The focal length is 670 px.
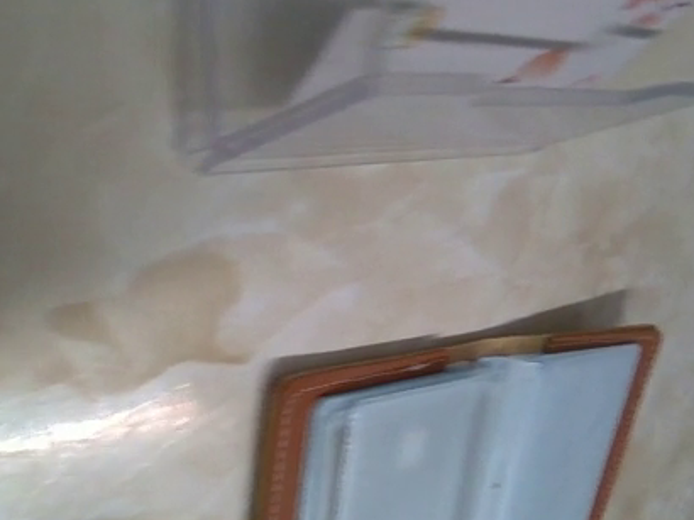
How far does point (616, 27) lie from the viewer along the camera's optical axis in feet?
0.477

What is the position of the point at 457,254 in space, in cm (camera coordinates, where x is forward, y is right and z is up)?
(18.2, 2.9, 0.1)

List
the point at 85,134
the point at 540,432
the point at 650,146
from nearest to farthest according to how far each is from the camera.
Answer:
the point at 85,134 < the point at 540,432 < the point at 650,146

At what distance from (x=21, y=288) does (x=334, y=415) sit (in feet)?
0.258

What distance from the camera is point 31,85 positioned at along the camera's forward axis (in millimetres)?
102

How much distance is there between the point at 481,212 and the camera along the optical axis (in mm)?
184

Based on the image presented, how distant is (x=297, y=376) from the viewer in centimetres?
15.0

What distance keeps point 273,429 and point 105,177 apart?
0.070 m

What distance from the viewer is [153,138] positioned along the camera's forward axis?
117 mm

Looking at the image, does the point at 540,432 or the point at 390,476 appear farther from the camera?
the point at 540,432

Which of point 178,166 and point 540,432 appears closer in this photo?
point 178,166

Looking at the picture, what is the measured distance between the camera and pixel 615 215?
0.755 ft

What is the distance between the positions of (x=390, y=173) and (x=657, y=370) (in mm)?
191

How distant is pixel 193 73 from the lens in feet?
0.391

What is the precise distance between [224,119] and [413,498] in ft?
0.379

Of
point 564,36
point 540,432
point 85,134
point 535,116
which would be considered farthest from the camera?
point 540,432

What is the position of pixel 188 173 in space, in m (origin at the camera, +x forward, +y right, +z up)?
(0.124, -0.030, 0.016)

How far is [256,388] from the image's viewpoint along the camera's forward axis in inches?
5.83

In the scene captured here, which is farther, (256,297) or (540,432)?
(540,432)

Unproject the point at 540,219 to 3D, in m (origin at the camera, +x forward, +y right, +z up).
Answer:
(0.203, 0.056, 0.011)

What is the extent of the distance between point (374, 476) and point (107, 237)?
0.094 meters

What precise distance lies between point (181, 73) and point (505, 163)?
9.7 cm

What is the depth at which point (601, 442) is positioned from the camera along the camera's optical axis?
0.781ft
